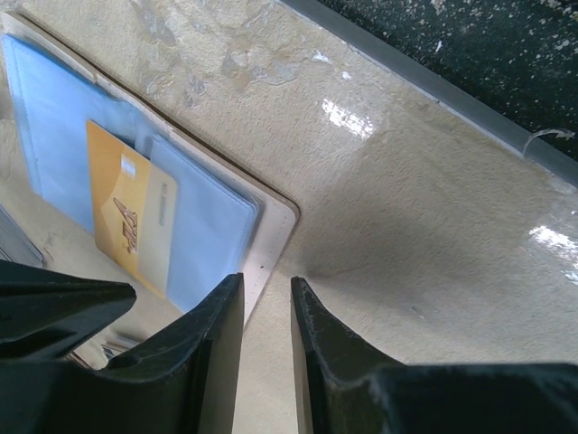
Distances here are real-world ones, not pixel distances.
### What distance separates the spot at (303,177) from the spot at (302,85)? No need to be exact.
3 cm

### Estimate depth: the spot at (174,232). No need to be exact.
17 cm

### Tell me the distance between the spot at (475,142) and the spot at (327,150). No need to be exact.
4 cm

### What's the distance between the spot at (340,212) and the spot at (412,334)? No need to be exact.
5 cm

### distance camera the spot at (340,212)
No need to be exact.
13 cm

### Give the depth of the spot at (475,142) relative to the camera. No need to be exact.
10 cm

